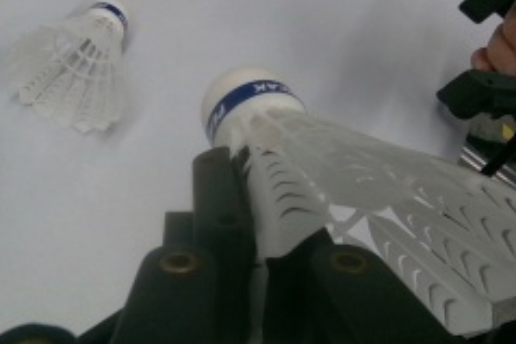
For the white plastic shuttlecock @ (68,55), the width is 6 cm.
